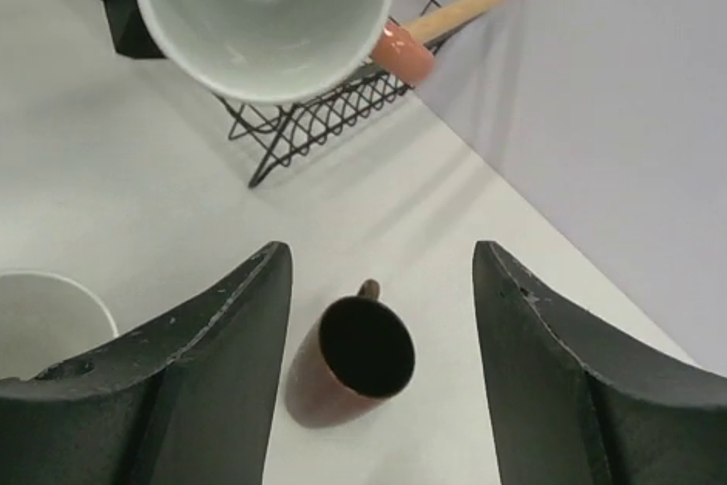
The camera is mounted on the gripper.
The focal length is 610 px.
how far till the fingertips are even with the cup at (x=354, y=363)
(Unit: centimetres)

9 cm

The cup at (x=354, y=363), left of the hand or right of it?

Left

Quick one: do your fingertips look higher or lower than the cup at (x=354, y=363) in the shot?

Higher

